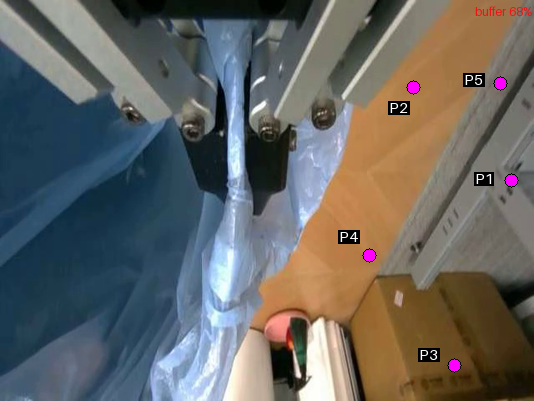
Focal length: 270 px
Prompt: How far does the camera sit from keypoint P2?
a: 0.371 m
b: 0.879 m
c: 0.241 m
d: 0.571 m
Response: d

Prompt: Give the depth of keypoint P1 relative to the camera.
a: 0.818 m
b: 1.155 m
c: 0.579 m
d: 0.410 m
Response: c

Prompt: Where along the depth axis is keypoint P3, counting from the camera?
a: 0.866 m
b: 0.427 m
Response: a

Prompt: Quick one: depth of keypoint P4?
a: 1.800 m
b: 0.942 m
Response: b

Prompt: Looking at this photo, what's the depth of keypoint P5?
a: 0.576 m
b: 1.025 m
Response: a

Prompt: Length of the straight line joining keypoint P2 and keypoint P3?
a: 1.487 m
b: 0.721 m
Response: b

